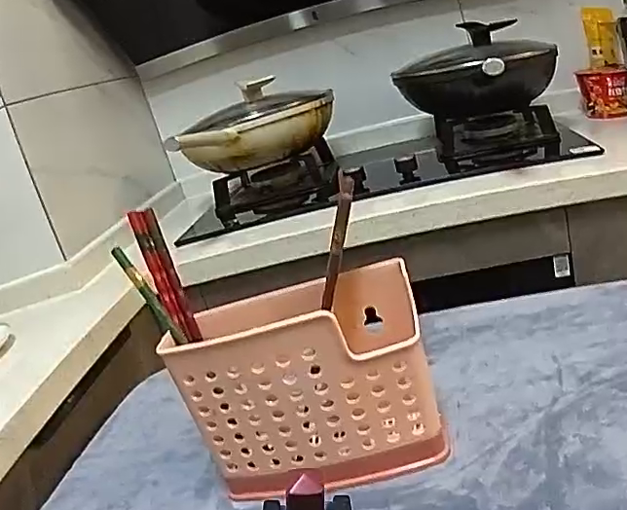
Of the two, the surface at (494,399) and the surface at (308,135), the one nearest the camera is the surface at (494,399).
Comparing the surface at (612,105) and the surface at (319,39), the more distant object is the surface at (319,39).
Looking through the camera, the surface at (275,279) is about 95.7cm away.
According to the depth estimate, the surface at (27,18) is 101.7cm from the camera.
